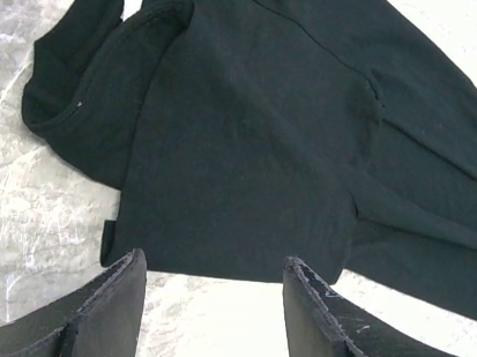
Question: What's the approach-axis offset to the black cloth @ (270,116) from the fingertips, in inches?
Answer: 7.4

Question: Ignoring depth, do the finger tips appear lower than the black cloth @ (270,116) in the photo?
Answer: yes

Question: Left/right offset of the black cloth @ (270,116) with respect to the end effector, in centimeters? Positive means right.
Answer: +3.2

